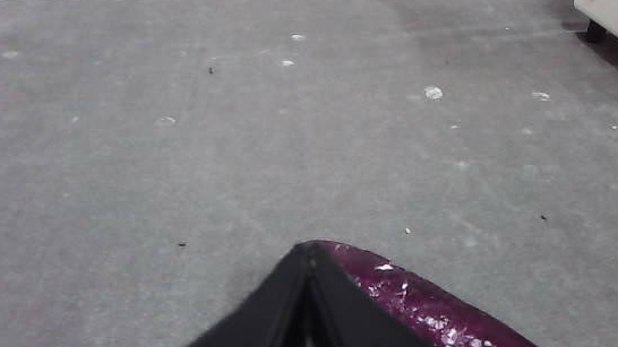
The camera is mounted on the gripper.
The gripper is lined up with the eggplant at column 421, row 306 once it moves 46 millimeters right and 61 millimeters down.
Moving straight along its axis, the tool tip reaches the level of the eggplant at column 421, row 306 after 72 millimeters.
